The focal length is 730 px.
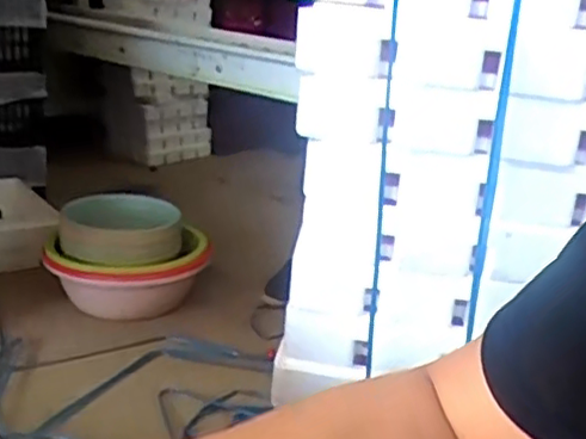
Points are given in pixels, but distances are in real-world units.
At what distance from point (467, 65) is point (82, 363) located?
1.019m

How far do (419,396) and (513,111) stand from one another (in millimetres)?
328

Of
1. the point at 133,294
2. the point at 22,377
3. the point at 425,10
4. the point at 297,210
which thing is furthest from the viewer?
the point at 297,210

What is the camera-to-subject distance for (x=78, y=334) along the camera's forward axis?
4.691ft

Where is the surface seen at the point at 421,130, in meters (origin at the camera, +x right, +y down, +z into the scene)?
(0.116, -0.080, 0.658)

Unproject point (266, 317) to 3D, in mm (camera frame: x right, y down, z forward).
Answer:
(-56, 212, 1574)

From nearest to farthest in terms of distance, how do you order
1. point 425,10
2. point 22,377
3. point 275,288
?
point 425,10, point 22,377, point 275,288

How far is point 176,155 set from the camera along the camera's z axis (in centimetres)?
275.6

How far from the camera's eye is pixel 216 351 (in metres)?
1.516

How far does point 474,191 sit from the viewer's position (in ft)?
2.261

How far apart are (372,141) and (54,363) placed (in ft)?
2.991

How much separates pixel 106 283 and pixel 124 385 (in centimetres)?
22.9

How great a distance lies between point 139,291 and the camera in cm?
146.8

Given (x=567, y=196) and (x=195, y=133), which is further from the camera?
(x=195, y=133)

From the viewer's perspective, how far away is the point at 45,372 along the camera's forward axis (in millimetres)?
1346

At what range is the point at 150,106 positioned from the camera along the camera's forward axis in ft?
8.202

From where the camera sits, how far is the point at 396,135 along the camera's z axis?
2.148 feet

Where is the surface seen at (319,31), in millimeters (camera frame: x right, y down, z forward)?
(24, -175, 679)

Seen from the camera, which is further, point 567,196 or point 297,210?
point 297,210

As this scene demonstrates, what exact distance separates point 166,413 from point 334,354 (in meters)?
0.661

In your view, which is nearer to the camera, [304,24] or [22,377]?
[304,24]

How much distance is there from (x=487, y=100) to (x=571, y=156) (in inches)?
3.54

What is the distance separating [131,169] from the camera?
7.859ft
